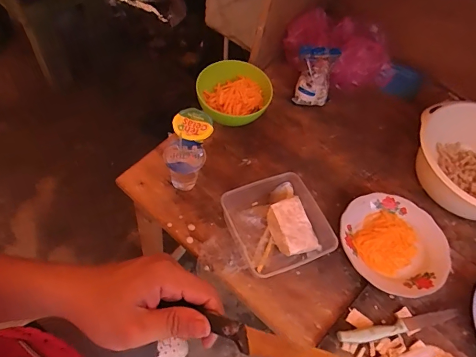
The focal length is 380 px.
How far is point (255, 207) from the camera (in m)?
0.64
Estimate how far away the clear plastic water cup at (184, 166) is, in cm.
69.7
